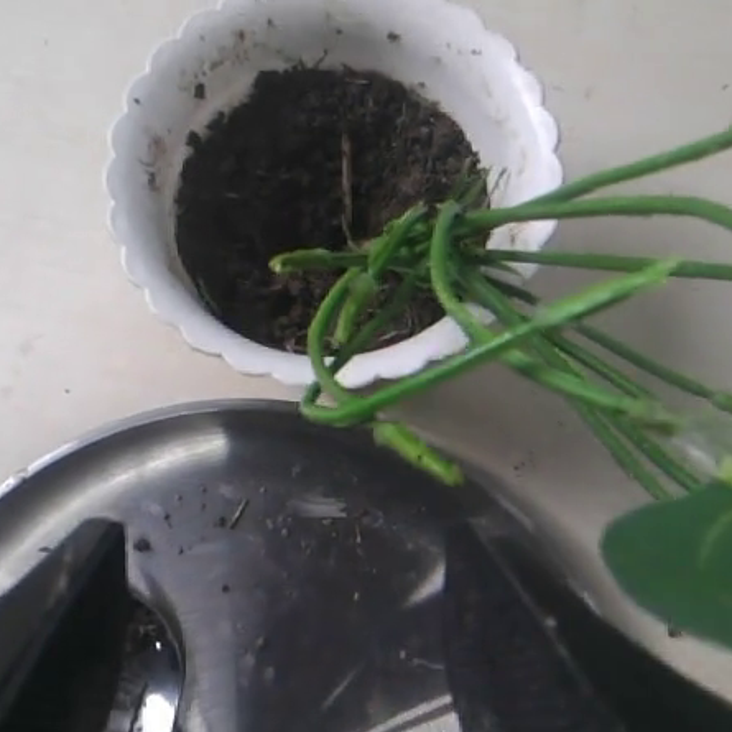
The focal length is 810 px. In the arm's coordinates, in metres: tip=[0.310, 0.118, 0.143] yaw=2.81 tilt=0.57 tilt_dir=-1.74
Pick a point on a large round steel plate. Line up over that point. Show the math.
Large round steel plate: at (311, 477)
Where the gripper would land: (325, 551)
Offset right in the picture ≈ -0.005 m
Offset up in the picture ≈ 0.024 m
Picture right, in the arm's axes = (cos(yaw), sin(yaw)) = (cos(2.81), sin(2.81)) = (-0.946, 0.326)
Picture up, in the arm's axes = (-sin(yaw), cos(yaw)) = (-0.326, -0.946)
Move = offset right × picture right + offset up × picture up = -0.005 × (-0.946, 0.326) + 0.024 × (-0.326, -0.946) = (-0.003, -0.024) m
New position = tip + move = (0.310, 0.118) + (-0.003, -0.024) = (0.307, 0.094) m
Distance to move = √((-0.003)² + (-0.024)²) = 0.024 m
Lined up to begin with (within 0.02 m)? 0.024 ≥ 0.02, so no
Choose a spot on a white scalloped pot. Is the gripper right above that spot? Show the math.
White scalloped pot: at (143, 183)
Where the gripper would land: (325, 551)
Offset right in the picture ≈ -0.047 m
Offset up in the picture ≈ 0.097 m
Picture right, in the arm's axes = (cos(yaw), sin(yaw)) = (cos(2.81), sin(2.81)) = (-0.946, 0.326)
Picture up, in the arm's axes = (-sin(yaw), cos(yaw)) = (-0.326, -0.946)
Move = offset right × picture right + offset up × picture up = -0.047 × (-0.946, 0.326) + 0.097 × (-0.326, -0.946) = (0.013, -0.107) m
New position = tip + move = (0.310, 0.118) + (0.013, -0.107) = (0.323, 0.011) m
Distance to move = √(0.013² + (-0.107)²) = 0.108 m
Lined up (within 0.02 m)? 0.108 ≥ 0.02, so no
